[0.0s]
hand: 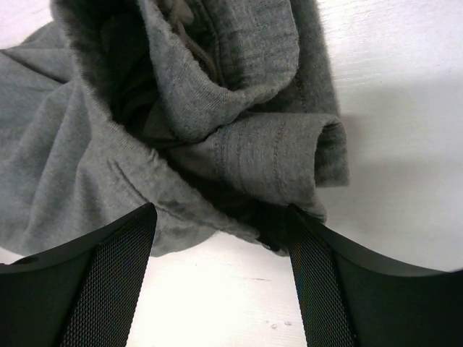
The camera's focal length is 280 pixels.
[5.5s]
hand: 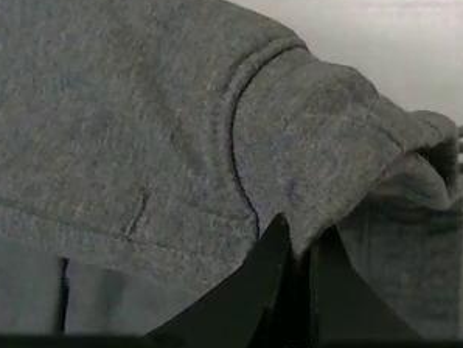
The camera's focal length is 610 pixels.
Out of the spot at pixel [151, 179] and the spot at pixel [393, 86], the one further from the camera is the spot at pixel [393, 86].
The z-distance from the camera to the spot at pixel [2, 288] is 45.3 centimeters.
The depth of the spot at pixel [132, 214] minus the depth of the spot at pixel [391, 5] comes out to -12.3 centimeters.
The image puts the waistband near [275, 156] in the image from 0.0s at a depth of 13.1 centimeters.
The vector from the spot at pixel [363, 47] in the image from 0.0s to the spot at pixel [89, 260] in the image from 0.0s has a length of 15.9 centimeters.
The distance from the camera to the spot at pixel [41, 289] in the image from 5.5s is 43.5 centimeters.
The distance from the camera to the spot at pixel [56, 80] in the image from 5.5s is 22.6 centimeters.
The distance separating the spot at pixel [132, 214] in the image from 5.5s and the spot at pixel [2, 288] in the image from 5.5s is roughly 28.8 centimeters.
